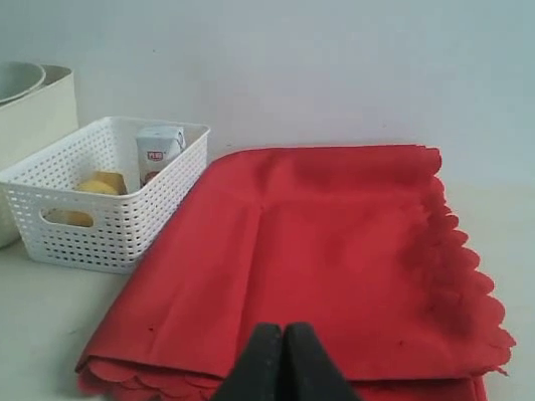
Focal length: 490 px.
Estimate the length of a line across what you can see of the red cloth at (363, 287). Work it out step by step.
Real size ≈ 31.0 cm
Edges: (145, 257), (501, 307)
Apparent size = √((501 - 145)² + (307 - 257)²) = 359 px
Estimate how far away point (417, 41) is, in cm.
59.2
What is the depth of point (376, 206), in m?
0.589
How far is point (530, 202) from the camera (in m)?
0.638
